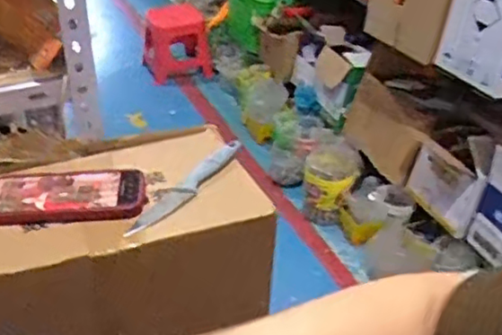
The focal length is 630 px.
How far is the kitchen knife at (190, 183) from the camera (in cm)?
65.0
